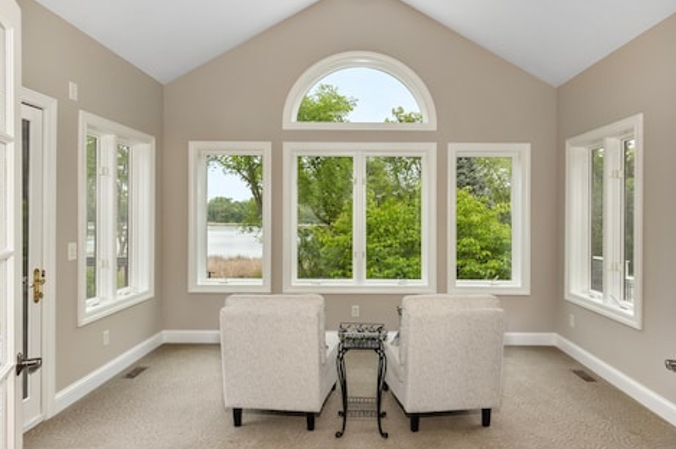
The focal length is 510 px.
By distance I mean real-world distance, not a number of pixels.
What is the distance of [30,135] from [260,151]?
227cm

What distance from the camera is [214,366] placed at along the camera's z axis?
181 inches

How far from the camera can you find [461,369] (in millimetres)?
3026

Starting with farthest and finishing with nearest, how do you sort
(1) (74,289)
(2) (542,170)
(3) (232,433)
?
(2) (542,170) > (1) (74,289) > (3) (232,433)

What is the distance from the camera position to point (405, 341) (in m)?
3.03

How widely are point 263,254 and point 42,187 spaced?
2314mm

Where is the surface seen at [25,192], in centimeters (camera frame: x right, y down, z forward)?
(-203, -21, 342)

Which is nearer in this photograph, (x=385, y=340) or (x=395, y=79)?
(x=385, y=340)

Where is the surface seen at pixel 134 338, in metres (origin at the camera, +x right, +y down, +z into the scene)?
(-1.84, 1.04, 4.76)

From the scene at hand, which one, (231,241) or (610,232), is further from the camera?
(231,241)

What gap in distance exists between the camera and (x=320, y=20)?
17.1ft

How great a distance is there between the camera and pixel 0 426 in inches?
58.3

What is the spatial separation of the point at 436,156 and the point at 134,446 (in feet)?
12.0

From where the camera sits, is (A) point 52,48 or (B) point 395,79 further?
(B) point 395,79

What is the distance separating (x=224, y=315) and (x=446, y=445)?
151 centimetres

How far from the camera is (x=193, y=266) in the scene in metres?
5.38

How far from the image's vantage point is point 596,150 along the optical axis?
15.0 ft

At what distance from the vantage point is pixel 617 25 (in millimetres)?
3615

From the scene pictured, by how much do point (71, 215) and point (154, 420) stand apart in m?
1.57

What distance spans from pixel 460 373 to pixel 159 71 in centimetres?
393

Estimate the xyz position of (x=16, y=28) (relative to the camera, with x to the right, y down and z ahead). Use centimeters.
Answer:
(-96, -59, 156)

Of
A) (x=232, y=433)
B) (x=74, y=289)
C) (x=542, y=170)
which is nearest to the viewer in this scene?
(x=232, y=433)

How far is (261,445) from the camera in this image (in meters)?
3.02
